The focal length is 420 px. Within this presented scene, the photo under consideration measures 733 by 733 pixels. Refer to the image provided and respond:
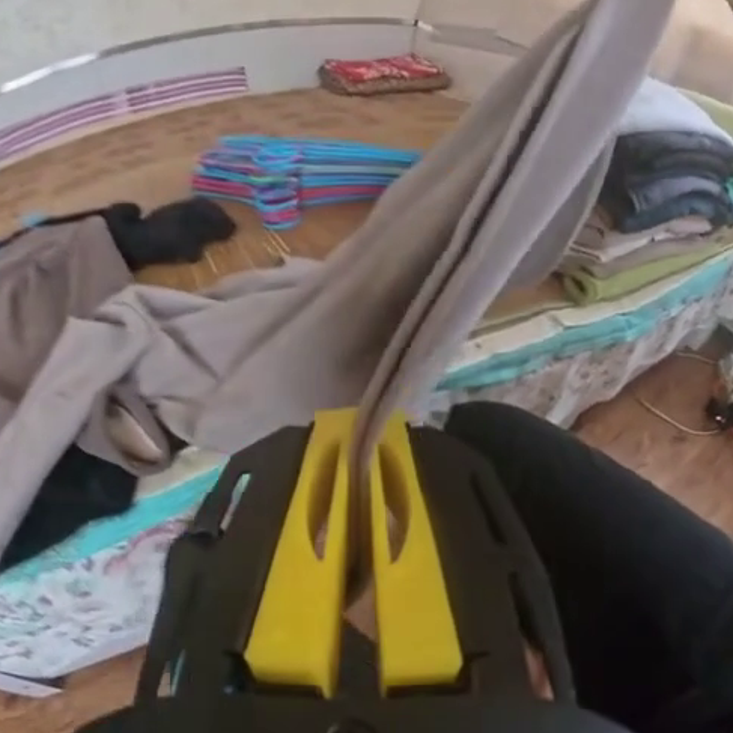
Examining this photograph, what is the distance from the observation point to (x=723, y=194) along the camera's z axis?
21.22 inches

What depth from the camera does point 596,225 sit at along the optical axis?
54.3cm

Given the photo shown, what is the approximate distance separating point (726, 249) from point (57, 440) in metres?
1.332

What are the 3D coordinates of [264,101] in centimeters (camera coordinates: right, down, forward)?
(-45.7, -120.1, 169.6)

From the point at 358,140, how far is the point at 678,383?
1.296m

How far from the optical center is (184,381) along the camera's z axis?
1.268 ft

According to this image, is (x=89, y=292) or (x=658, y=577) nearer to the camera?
(x=658, y=577)

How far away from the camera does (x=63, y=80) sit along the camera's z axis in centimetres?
136.5

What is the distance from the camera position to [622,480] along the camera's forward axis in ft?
0.930

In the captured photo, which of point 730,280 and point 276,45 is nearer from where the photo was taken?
point 730,280

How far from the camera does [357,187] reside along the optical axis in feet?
2.582

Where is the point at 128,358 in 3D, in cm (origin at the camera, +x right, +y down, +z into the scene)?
(-23.6, -1.1, 38.5)

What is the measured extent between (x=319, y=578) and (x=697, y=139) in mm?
709

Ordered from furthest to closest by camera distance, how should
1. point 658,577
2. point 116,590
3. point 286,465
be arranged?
1. point 116,590
2. point 658,577
3. point 286,465

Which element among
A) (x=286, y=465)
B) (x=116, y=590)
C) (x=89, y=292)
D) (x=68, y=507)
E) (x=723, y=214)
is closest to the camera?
(x=286, y=465)

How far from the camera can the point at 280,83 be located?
1875mm

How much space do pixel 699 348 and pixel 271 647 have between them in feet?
5.902

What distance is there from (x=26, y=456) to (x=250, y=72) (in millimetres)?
2139

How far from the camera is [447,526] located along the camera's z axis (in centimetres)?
8.1

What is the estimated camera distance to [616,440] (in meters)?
1.047

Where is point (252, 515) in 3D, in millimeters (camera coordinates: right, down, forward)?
(-24, 31, 83)

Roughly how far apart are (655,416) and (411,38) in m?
2.285

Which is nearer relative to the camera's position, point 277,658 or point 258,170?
point 277,658
